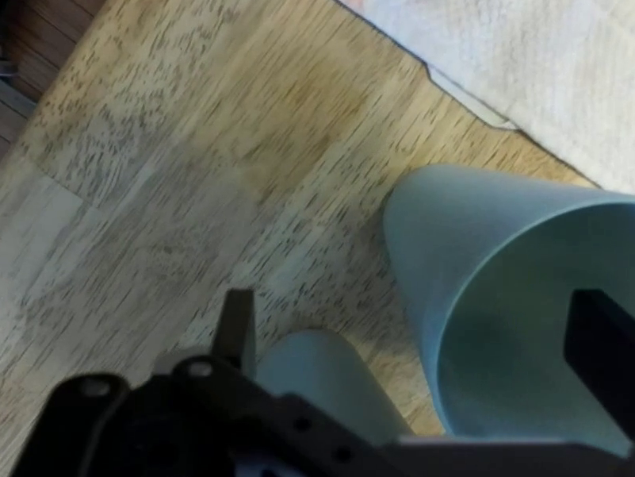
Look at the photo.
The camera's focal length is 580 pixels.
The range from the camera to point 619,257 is 209 millimeters.
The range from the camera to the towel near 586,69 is 266 millimeters.
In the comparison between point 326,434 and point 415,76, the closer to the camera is point 326,434.
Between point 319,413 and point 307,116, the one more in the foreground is point 319,413.
